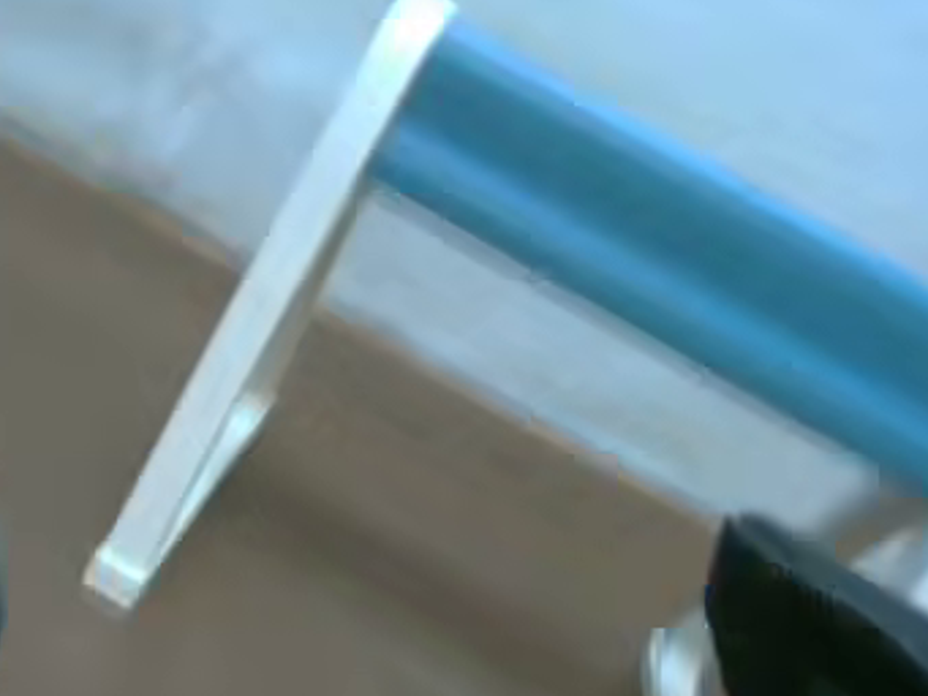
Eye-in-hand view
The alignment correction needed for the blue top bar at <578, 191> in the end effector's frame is 3.2 inches to the right and 2.6 inches down.
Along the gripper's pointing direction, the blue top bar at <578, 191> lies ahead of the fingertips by 9.4 inches.
